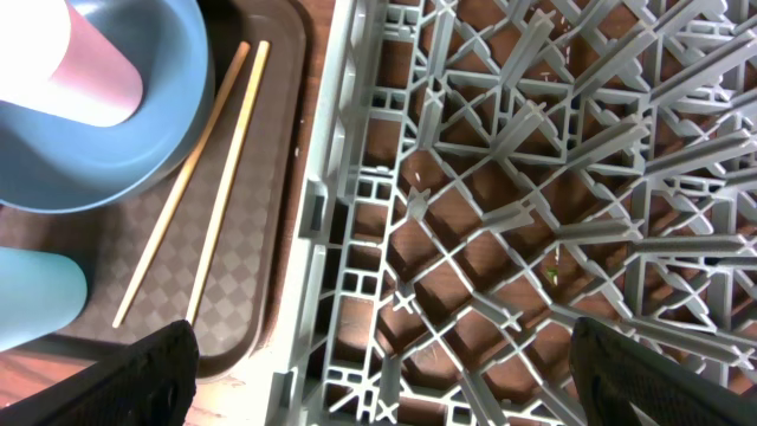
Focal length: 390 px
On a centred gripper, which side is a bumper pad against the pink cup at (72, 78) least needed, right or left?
right
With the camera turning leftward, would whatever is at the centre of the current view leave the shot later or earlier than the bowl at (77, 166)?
earlier
